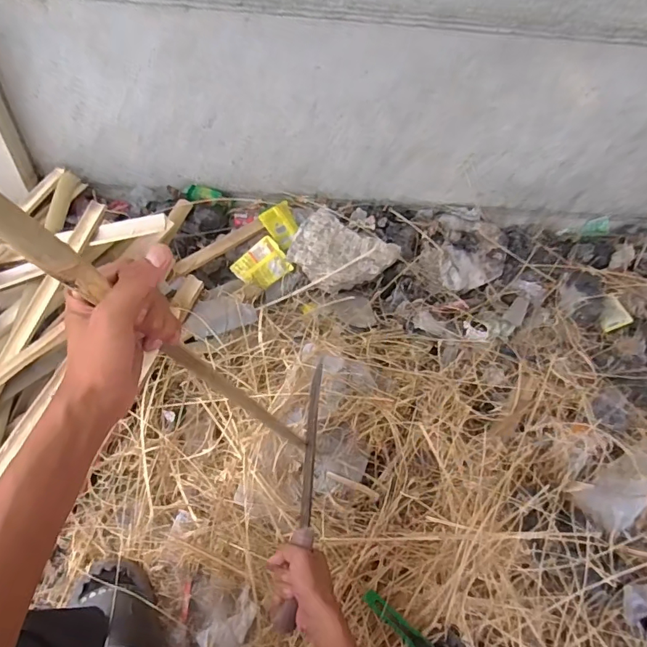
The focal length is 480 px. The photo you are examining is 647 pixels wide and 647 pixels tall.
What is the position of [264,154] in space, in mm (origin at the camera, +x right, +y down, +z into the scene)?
(-145, -369, 1145)

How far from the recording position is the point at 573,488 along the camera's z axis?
33.91 inches

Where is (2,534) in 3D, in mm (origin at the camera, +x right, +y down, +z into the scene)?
(-203, 134, 264)

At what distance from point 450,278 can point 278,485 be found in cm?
65.3

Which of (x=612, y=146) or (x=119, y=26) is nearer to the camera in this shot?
(x=119, y=26)

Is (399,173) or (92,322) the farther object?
(399,173)

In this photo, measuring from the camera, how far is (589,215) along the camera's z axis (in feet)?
4.341

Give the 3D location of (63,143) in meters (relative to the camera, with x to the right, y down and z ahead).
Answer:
(-0.587, -0.389, 1.076)

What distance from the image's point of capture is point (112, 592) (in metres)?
0.656

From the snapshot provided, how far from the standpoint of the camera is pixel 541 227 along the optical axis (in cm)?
133.0

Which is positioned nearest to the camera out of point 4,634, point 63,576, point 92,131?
point 4,634

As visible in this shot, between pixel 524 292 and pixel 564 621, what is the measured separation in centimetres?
73.1

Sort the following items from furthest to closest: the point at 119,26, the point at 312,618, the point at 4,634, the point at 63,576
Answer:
the point at 119,26 > the point at 63,576 > the point at 312,618 > the point at 4,634

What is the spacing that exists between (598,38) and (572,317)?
0.531 m

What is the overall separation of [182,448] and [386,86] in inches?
31.99

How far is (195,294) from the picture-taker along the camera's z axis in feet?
3.353

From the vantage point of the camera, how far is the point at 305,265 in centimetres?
108.3

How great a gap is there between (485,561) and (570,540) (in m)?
0.149

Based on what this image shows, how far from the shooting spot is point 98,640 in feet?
1.734

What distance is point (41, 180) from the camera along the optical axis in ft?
3.630

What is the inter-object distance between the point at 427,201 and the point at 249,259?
18.55 inches

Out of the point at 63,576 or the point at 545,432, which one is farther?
the point at 545,432

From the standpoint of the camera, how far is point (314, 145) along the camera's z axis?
1.129 m
